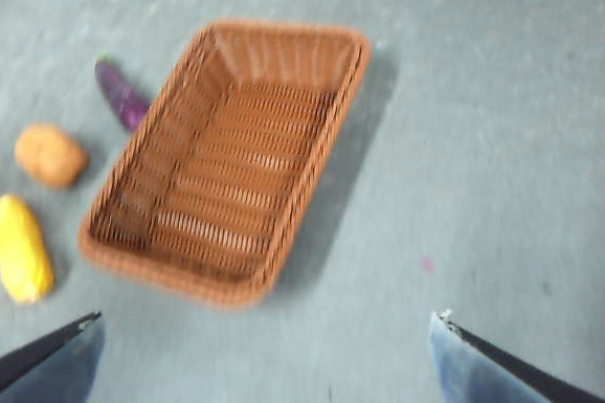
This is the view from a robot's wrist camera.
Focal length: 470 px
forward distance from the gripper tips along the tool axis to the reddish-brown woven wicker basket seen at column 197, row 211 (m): 0.324
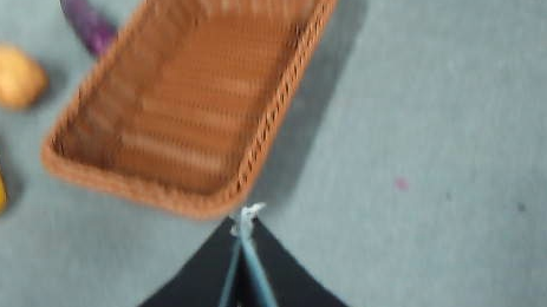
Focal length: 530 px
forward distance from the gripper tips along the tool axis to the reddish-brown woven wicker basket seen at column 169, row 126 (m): 0.356
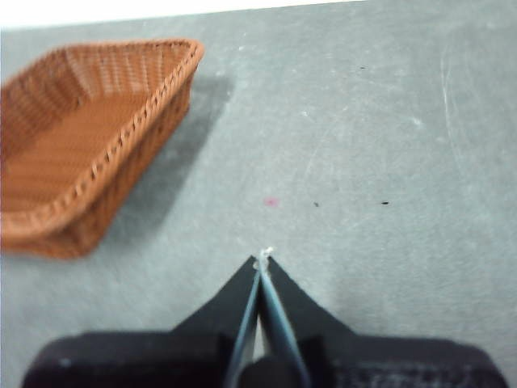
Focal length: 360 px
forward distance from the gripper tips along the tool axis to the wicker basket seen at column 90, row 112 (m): 0.307
